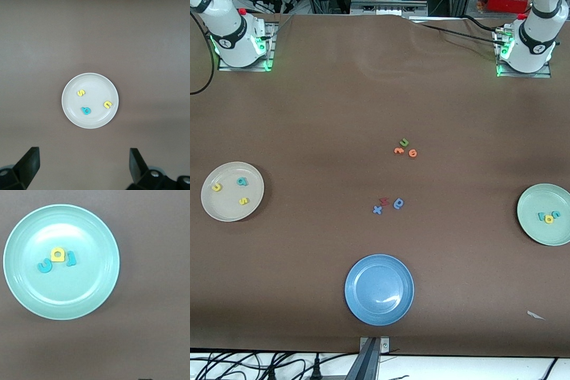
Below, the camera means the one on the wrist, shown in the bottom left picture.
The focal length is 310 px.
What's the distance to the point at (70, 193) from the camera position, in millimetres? 533 mm
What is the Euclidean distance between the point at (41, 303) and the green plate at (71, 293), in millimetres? 55 mm
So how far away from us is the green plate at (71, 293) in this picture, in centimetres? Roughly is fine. 55 cm
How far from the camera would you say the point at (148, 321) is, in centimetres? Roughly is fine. 58 cm
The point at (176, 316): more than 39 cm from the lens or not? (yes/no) yes
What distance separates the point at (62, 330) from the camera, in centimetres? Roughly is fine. 57 cm
